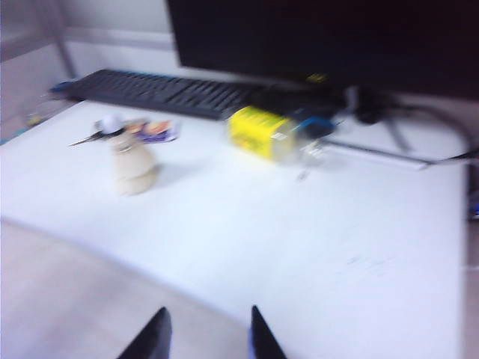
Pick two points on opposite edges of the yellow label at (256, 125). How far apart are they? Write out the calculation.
True size ≈ 6.2 cm
Opposite edges: (247, 149), (262, 111)
Size in pixels = √((262 - 247)² + (149 - 111)²) = 41 px
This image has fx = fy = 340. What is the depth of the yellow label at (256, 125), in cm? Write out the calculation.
Depth = focal length × true size / size in pixels = 340 × 6.2 / 41 = 51.4 cm
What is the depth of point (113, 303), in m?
0.41
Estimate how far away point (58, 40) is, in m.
0.90
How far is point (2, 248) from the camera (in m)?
0.49
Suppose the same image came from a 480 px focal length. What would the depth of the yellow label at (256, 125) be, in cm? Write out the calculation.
Depth = focal length × true size / size in pixels = 480 × 6.2 / 41 = 72.6 cm
